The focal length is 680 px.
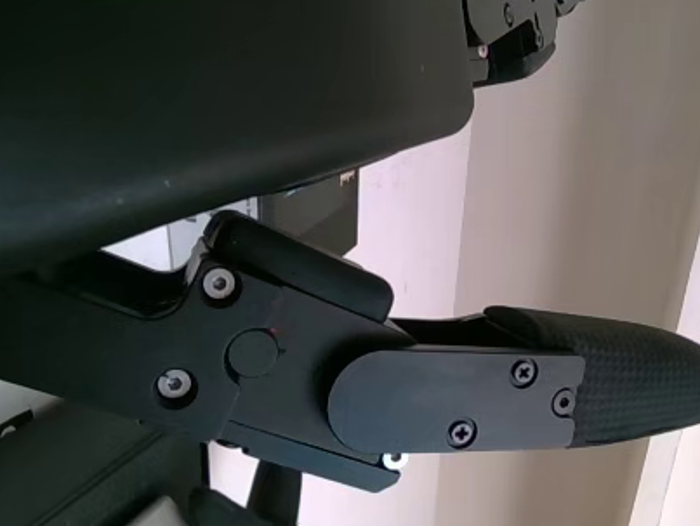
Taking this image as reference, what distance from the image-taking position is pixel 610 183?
41.9 centimetres

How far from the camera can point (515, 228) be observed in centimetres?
45.7

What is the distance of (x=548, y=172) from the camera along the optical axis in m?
0.43

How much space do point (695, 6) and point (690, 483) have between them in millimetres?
327

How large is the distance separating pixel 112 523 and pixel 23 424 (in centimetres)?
3.5

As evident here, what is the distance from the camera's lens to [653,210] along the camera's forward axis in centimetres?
41.2

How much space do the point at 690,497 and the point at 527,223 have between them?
23.8 centimetres

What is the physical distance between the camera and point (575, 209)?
0.43 meters

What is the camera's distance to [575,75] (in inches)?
15.91

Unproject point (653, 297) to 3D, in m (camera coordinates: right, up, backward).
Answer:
(0.201, -0.023, -0.433)

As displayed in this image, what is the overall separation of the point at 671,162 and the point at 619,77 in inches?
2.38

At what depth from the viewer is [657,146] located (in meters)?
0.40

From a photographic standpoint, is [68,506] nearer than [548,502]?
Yes

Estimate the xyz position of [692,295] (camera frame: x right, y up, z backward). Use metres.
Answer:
(0.196, -0.019, -0.373)

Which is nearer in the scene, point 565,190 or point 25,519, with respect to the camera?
point 25,519

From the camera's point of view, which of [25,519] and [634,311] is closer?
[25,519]

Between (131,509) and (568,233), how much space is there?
1.149 ft

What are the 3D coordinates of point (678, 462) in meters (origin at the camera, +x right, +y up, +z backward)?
(0.235, -0.144, -0.467)

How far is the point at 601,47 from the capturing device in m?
0.39

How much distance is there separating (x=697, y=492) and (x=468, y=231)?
0.25 meters

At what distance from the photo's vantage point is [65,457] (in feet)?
0.52
